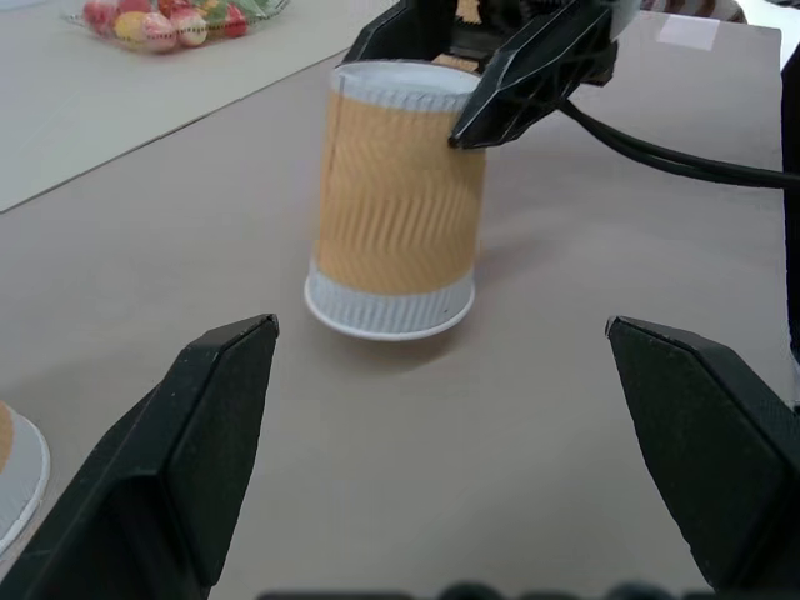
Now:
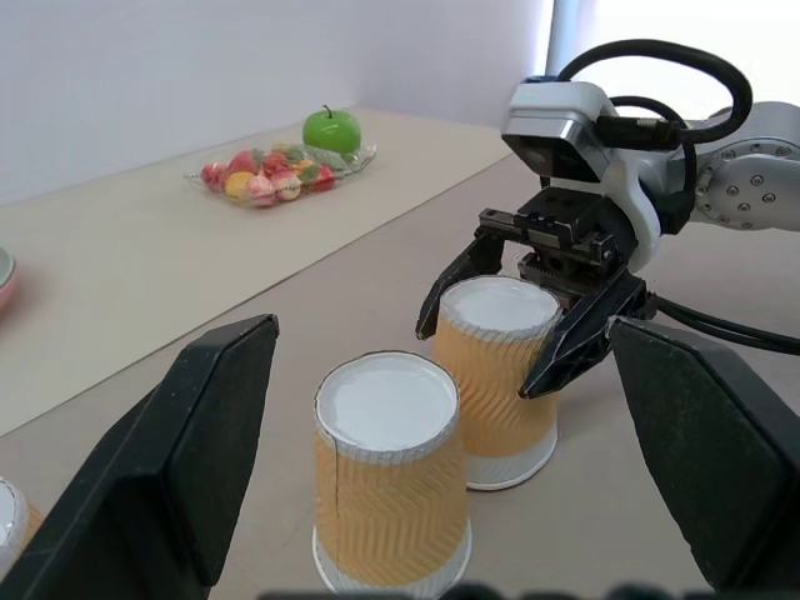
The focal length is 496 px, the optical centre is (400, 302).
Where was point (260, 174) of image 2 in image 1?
[156, 10]
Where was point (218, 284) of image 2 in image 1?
[111, 129]
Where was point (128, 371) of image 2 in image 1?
[5, 217]
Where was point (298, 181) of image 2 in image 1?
[202, 22]
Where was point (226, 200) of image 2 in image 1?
[117, 44]
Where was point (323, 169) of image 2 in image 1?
[231, 9]
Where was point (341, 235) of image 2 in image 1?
[255, 81]
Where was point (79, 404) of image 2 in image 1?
out of view
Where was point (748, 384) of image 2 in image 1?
on the gripper
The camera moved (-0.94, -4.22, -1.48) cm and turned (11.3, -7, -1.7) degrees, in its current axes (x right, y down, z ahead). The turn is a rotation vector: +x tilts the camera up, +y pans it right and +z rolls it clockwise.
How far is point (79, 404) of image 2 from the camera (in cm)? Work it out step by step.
In image 1: out of view, so can't triangulate
Depth by eye ~ 29.5 cm
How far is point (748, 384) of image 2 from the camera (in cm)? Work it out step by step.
In image 1: it moves with the camera, so can't triangulate
Depth by eye ~ 6.8 cm
